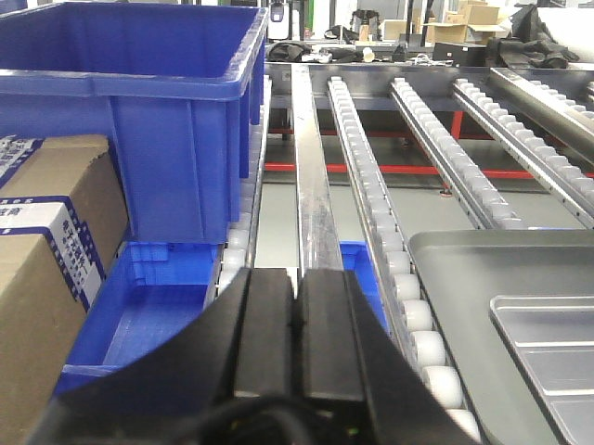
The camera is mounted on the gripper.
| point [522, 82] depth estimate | 95.0 centimetres |
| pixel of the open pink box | Open pink box not visible |
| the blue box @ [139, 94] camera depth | 35.8 centimetres |
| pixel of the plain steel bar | [312, 167] |
